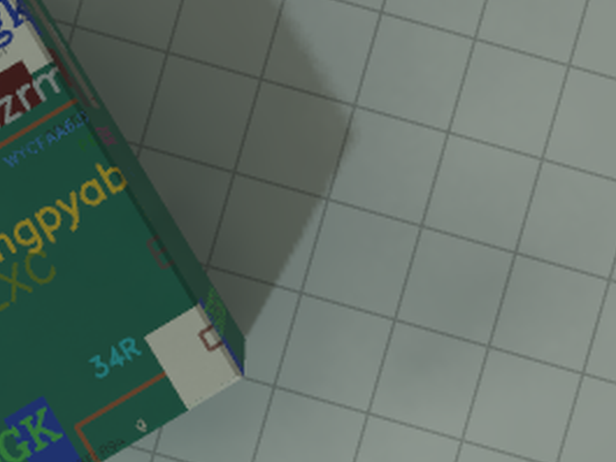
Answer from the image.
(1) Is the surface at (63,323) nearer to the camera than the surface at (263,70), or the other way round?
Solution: The surface at (63,323)
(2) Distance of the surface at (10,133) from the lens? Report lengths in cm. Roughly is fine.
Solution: Approx. 22 cm
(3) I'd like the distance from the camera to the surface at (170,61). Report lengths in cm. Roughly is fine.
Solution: Approx. 25 cm
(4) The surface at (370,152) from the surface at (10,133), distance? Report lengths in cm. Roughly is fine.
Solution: Approx. 7 cm
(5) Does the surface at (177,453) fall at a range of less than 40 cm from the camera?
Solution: Yep
